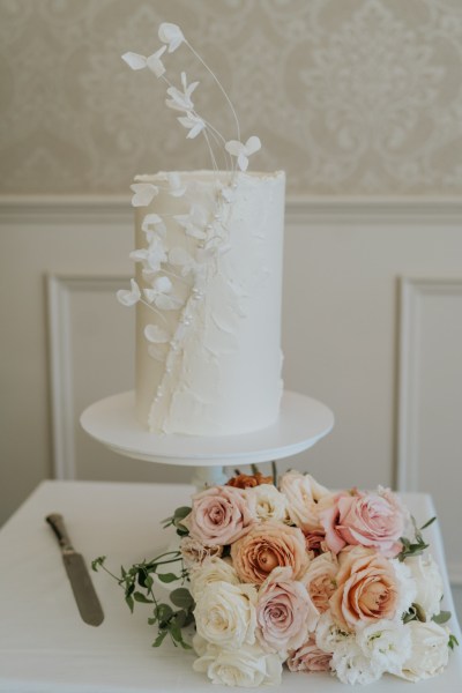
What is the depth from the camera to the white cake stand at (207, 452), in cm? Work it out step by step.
Opposite edges: (80, 425), (333, 425)
Actual span across the view ≈ 31.4 cm
Span in the image = 333 − 80 = 253 px
Focal length ≈ 910 px
Depth = focal length × actual span / span in the image = 910 × 31.4 / 253 = 112.9 cm
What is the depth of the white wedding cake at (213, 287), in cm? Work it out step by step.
Opposite edges: (209, 172), (209, 435)
Actual span across the view ≈ 32.3 cm
Span in the image = 435 − 172 = 263 px
Depth = focal length × actual span / span in the image = 910 × 32.3 / 263 = 111.8 cm
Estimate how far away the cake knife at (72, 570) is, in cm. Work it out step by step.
Opposite edges: (55, 513), (97, 627)
Actual span across the view ≈ 16.3 cm
Span in the image = √((97 − 55)² + (627 − 513)²) = 121 px
Depth = focal length × actual span / span in the image = 910 × 16.3 / 121 = 122.6 cm
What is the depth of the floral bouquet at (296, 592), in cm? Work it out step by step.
Opposite edges: (93, 569), (436, 562)
Actual span across the view ≈ 36.7 cm
Span in the image = √((436 − 93)² + (569 − 562)²) = 343 px
Depth = focal length × actual span / span in the image = 910 × 36.7 / 343 = 97.4 cm
